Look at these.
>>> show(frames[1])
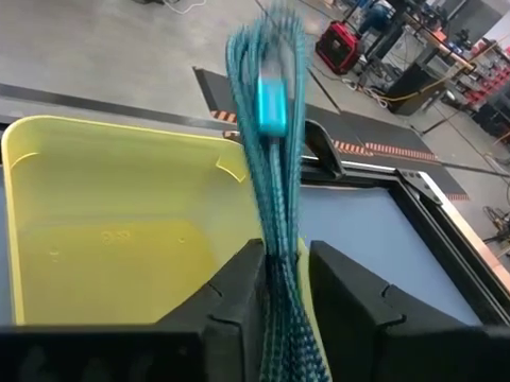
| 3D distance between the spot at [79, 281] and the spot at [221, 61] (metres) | 2.6 |
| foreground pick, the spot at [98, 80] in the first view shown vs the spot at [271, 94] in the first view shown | spot at [271, 94] in the first view shown |
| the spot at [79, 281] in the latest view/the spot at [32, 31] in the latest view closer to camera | spot at [79, 281] in the latest view |
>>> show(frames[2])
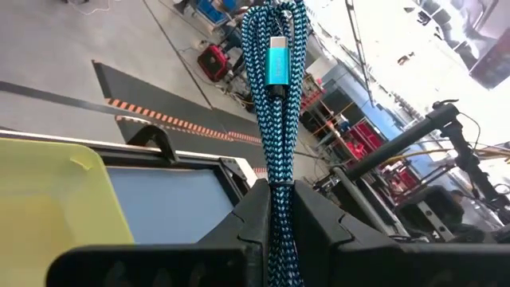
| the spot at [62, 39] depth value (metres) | 1.9 |
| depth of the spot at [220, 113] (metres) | 3.3 |
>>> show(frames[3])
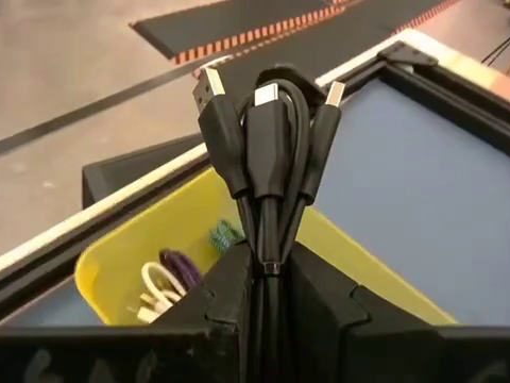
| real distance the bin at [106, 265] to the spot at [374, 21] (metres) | 2.8 |
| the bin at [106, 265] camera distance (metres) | 0.2 |
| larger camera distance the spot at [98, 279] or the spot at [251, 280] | spot at [98, 279] |
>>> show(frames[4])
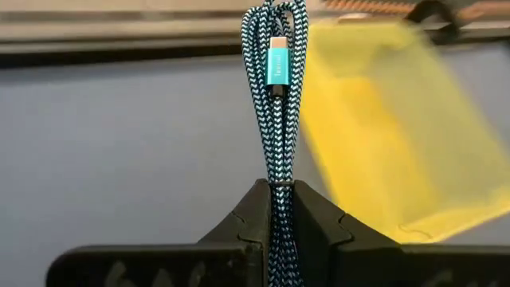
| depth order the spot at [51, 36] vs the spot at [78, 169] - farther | spot at [51, 36] |
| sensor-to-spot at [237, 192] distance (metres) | 0.2 |
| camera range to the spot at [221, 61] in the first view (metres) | 2.5 |
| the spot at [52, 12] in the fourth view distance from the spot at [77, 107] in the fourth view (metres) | 0.1 |
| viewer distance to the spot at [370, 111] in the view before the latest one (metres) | 0.4 |
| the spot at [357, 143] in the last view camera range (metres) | 0.3 |
